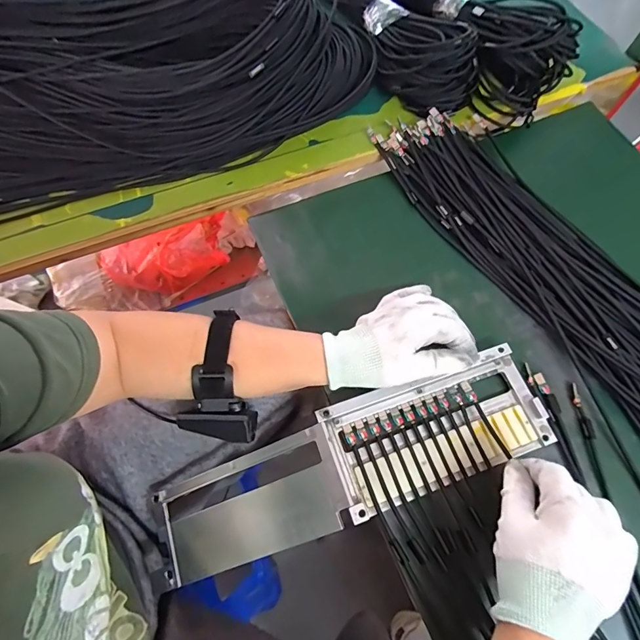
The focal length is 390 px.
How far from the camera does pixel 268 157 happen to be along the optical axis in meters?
0.479

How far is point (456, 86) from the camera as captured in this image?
1.592 feet

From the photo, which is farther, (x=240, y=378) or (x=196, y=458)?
(x=196, y=458)

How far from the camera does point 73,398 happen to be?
0.972ft

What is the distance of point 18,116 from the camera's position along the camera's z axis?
448mm

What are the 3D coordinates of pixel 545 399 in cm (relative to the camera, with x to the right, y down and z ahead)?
(22.0, 7.8, 38.5)

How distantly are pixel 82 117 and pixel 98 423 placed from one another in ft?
1.136

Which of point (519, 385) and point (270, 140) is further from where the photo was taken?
point (270, 140)

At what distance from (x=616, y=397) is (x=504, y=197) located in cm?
24.0

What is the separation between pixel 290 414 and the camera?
0.448 metres

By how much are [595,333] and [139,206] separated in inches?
19.99

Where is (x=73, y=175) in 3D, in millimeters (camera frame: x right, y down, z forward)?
(-282, -166, 451)

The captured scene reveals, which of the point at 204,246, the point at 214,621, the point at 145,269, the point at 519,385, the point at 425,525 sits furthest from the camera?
the point at 204,246

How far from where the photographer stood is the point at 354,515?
0.332m

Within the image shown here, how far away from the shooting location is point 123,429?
1.336 ft

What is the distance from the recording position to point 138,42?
491mm

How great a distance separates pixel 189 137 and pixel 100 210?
0.430 ft

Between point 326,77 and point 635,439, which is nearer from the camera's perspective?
point 635,439

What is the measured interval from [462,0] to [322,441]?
0.590 metres

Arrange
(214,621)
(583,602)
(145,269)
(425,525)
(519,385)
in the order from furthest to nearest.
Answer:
(145,269) > (214,621) > (519,385) > (425,525) > (583,602)

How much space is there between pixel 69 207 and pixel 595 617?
0.596 m

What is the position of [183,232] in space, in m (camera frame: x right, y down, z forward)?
(-0.244, -0.157, 0.706)

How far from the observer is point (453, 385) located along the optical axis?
383mm
